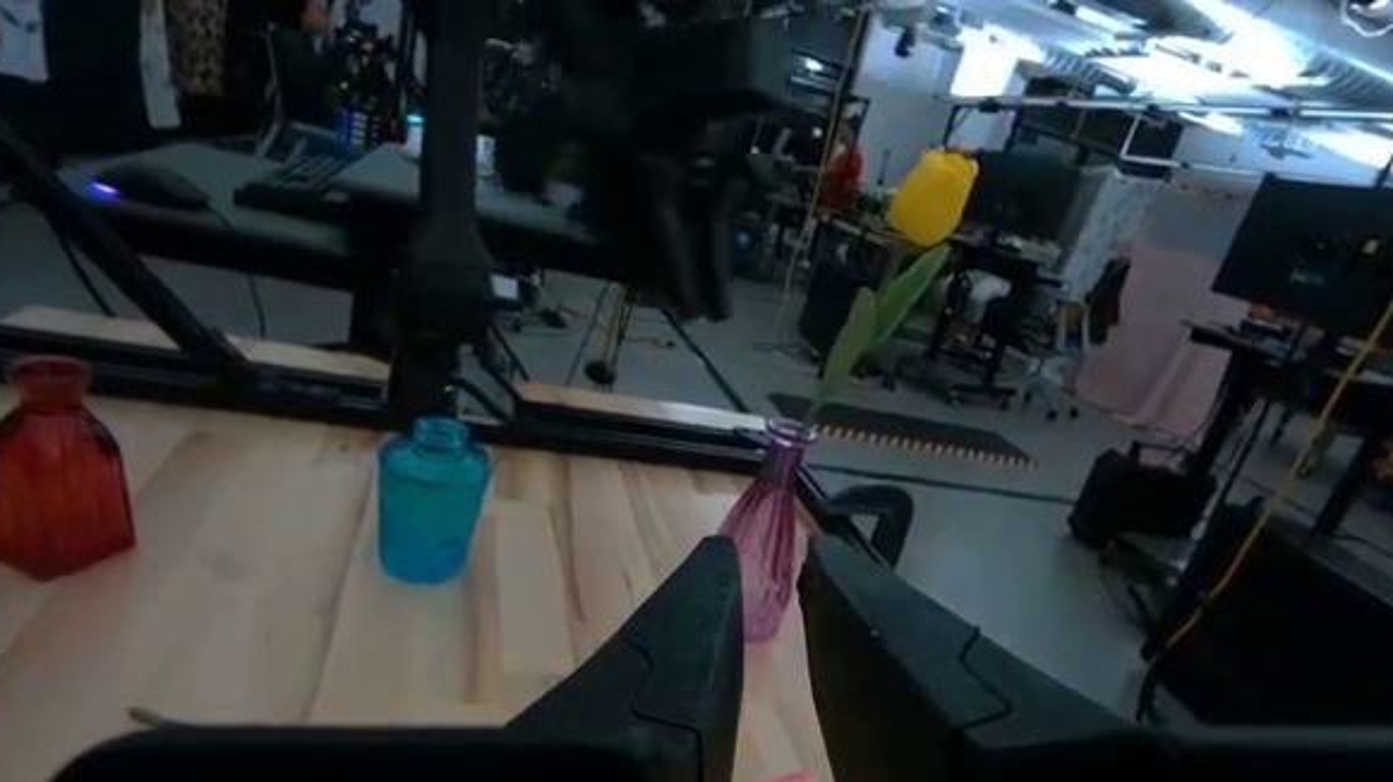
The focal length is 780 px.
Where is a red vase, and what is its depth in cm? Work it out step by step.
Location: (53, 516)
Endpoints: (55, 358), (55, 576)
Span in pixels = 576 - 358 = 218 px
True span ≈ 11.6 cm
Depth = focal length * true span / span in pixels = 780 * 11.6 / 218 = 41.5 cm
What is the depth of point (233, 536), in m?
0.484
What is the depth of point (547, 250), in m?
1.018
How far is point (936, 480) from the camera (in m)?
3.377
